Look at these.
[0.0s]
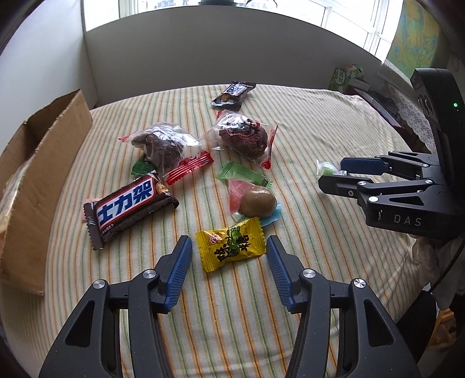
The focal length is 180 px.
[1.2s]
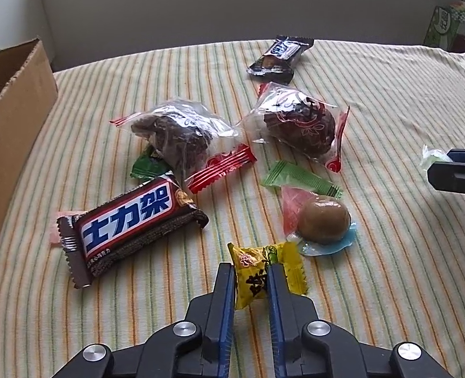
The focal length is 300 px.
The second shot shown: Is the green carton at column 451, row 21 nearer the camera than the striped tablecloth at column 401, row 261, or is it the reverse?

The nearer one is the striped tablecloth.

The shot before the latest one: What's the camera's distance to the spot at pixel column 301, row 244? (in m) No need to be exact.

About 0.13 meters.

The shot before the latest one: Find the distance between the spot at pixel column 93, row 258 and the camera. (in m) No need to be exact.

Around 0.11 meters.

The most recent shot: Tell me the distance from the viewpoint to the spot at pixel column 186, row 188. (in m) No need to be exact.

Somewhere near 0.17 meters.

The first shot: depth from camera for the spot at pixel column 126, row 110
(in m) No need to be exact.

It's roughly 0.22 meters from the lens.

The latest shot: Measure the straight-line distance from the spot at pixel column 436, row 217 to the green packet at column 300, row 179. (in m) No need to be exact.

Straight line: 0.10 meters.

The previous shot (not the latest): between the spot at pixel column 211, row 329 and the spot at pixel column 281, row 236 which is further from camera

The spot at pixel column 281, row 236, it's more distant.

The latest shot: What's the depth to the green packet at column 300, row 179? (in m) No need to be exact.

That's 0.18 meters.

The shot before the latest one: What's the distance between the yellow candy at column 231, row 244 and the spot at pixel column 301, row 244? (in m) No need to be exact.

Best guess: 0.06 meters.

